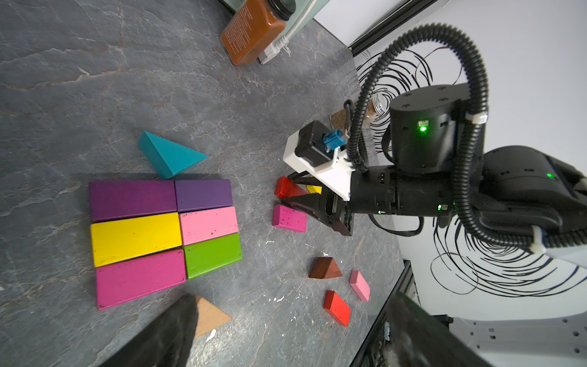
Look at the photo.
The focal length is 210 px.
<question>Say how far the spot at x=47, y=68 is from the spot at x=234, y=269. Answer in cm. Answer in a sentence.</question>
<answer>The estimated distance from the spot at x=234, y=269 to the spot at x=47, y=68 is 23.2 cm.</answer>
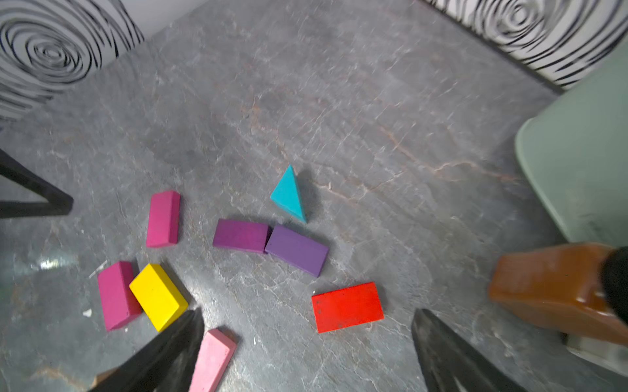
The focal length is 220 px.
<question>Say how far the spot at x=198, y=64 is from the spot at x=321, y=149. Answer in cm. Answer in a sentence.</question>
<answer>The estimated distance from the spot at x=321, y=149 to the spot at x=198, y=64 is 25.2 cm.</answer>
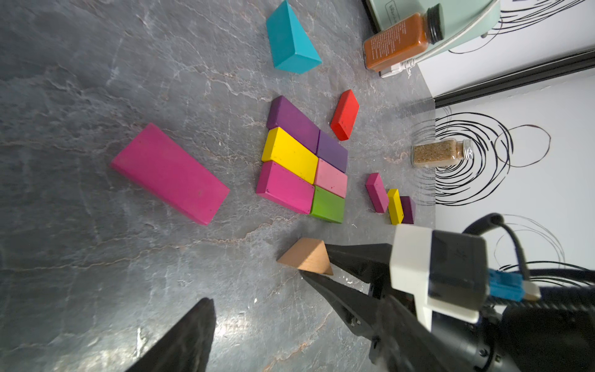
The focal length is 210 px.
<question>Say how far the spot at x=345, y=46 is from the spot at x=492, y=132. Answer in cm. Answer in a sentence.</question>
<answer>The estimated distance from the spot at x=492, y=132 to the spot at x=345, y=46 is 68.1 cm.</answer>
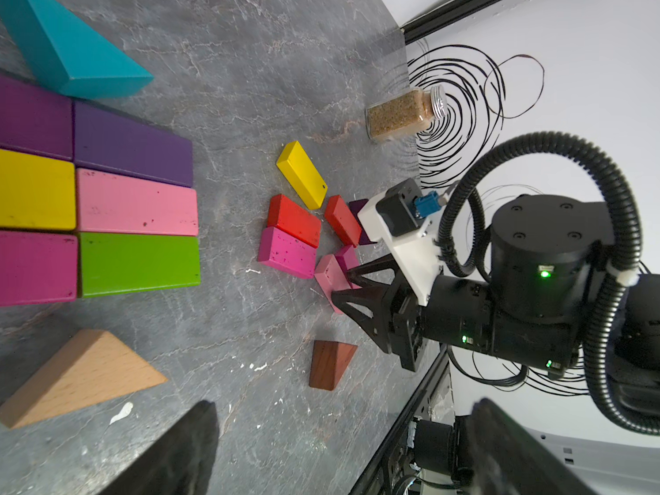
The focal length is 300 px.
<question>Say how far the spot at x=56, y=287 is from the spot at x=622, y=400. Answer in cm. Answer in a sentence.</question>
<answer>The estimated distance from the spot at x=622, y=400 to the spot at x=56, y=287 is 32.2 cm.</answer>
